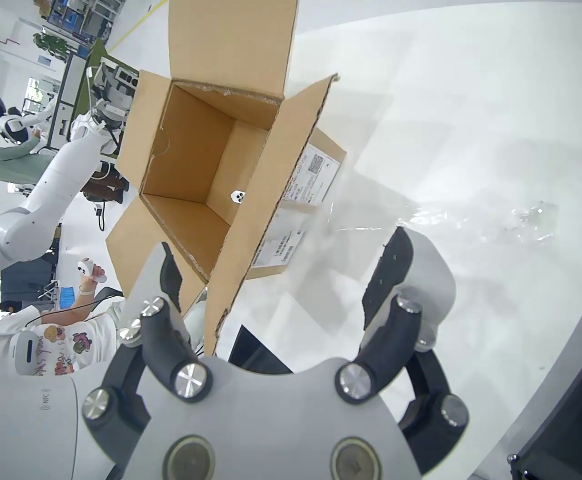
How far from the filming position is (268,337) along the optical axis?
421 millimetres

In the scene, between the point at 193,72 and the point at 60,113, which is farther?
the point at 60,113

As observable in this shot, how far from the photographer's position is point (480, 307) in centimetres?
22.4

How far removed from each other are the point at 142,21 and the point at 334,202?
4417 mm

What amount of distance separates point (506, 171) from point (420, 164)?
0.09 meters

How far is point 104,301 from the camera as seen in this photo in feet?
3.40

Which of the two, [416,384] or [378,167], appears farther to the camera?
[378,167]

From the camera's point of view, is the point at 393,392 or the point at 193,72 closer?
the point at 393,392

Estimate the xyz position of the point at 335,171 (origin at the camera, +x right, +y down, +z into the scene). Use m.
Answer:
(0.085, -0.100, 0.334)

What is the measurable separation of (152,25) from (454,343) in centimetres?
410.6

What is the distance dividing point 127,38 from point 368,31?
483.7 cm

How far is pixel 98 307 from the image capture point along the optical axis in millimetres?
1008

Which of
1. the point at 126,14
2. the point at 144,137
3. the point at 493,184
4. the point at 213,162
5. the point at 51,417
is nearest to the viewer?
the point at 493,184

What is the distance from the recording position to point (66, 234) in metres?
4.18

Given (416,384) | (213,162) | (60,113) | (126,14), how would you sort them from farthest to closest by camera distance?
(126,14) > (60,113) > (213,162) > (416,384)

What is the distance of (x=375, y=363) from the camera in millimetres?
62

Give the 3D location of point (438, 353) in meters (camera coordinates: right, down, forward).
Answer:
(0.190, 0.140, 0.247)

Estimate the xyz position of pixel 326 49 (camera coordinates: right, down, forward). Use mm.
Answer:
(82, -327, 359)

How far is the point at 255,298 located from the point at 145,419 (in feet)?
1.27

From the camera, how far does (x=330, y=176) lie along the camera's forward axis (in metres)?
0.33

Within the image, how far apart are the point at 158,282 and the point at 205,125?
0.46 m

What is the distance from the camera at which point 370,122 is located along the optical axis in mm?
312

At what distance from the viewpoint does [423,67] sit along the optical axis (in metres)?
0.27
